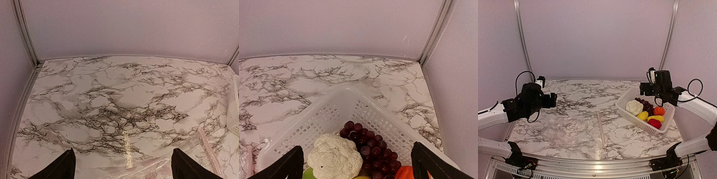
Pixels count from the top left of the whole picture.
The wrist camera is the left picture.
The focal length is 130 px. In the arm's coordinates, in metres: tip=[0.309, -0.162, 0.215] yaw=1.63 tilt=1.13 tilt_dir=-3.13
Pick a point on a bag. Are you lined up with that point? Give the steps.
Bag: at (149, 167)
Going straight down, the gripper lands at: (115, 172)
Error right in the picture ≈ 0.084 m
Error up in the picture ≈ 0.008 m
Picture right, in the arm's axes = (cos(yaw), sin(yaw)) = (cos(1.63), sin(1.63)) = (-0.059, 0.998)
Picture up, in the arm's axes = (-sin(yaw), cos(yaw)) = (-0.998, -0.059)
Move = error right · picture right + error up · picture up = 0.084 · (-0.059, 0.998) + 0.008 · (-0.998, -0.059) = (-0.013, 0.083) m
Target = tip + move = (0.309, -0.162) + (-0.013, 0.083) = (0.296, -0.079) m
Distance to move = √((-0.013)² + 0.083²) = 0.084 m
Lined up (within 0.02 m)? 0.084 ≥ 0.02, so no
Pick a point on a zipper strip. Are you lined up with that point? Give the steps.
Zipper strip: at (209, 149)
Going straight down, the gripper lands at: (115, 172)
Error right in the picture ≈ 0.279 m
Error up in the picture ≈ 0.034 m
Picture right, in the arm's axes = (cos(yaw), sin(yaw)) = (cos(1.63), sin(1.63)) = (-0.059, 0.998)
Picture up, in the arm's axes = (-sin(yaw), cos(yaw)) = (-0.998, -0.059)
Move = error right · picture right + error up · picture up = 0.279 · (-0.059, 0.998) + 0.034 · (-0.998, -0.059) = (-0.050, 0.276) m
Target = tip + move = (0.309, -0.162) + (-0.050, 0.276) = (0.259, 0.114) m
Distance to move = √((-0.050)² + 0.276²) = 0.280 m
Lined up (within 0.02 m)? 0.280 ≥ 0.02, so no
